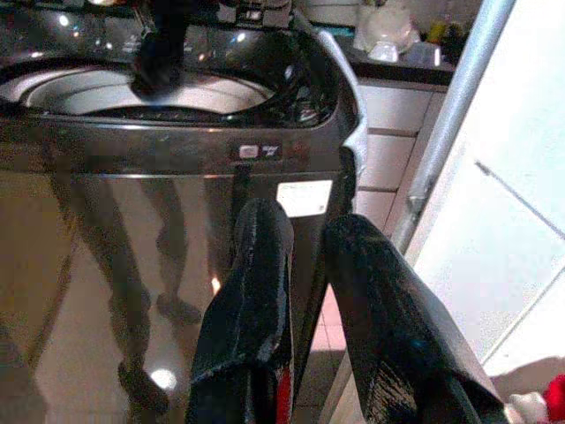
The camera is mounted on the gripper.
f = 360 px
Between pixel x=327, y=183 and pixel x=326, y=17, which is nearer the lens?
pixel x=327, y=183
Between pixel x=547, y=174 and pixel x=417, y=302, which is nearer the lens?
pixel x=417, y=302
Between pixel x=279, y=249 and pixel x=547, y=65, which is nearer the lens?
pixel x=279, y=249
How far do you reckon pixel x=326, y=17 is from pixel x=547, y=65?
93.4 centimetres
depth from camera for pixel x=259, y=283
6.6 centimetres
